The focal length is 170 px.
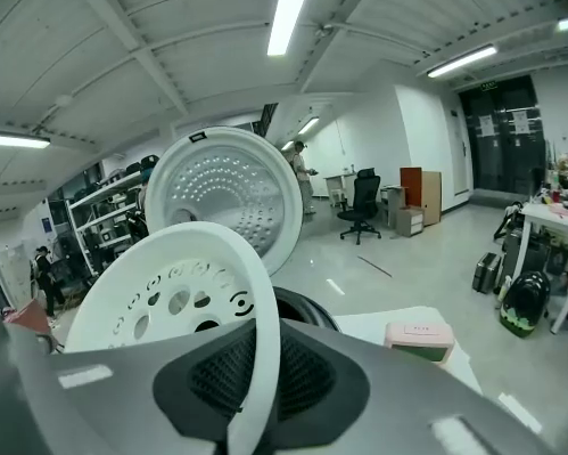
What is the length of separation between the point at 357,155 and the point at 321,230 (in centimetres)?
185.2

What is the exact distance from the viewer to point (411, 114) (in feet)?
7.295

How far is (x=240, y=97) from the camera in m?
2.532

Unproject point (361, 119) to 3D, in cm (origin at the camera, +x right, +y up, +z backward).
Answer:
(157.4, 216.7, -303.7)

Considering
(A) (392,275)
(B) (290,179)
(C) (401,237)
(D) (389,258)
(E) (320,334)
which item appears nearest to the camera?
(E) (320,334)

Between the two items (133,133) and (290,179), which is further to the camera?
(133,133)

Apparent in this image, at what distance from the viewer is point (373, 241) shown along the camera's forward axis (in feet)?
8.179

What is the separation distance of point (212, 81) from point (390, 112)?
2871 mm

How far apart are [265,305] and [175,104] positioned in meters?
3.149

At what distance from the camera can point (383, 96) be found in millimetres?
2375

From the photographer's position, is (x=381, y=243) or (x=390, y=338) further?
(x=381, y=243)

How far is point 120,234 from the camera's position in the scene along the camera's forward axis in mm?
2169

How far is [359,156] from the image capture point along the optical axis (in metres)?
3.494

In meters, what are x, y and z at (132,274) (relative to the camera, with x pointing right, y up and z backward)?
(-0.160, -0.049, -0.140)

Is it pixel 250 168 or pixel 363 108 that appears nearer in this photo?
pixel 250 168

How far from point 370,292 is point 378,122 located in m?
2.923

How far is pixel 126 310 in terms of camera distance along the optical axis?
0.131 m

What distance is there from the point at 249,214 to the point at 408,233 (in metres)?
2.833

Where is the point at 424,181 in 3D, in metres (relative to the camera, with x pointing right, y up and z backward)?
(2.185, 0.721, -2.277)

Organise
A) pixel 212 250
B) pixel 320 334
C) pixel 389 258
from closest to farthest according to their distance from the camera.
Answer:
pixel 320 334, pixel 212 250, pixel 389 258

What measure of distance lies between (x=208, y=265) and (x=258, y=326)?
0.074 m

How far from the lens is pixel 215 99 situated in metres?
2.439

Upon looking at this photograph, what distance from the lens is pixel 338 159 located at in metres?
4.160
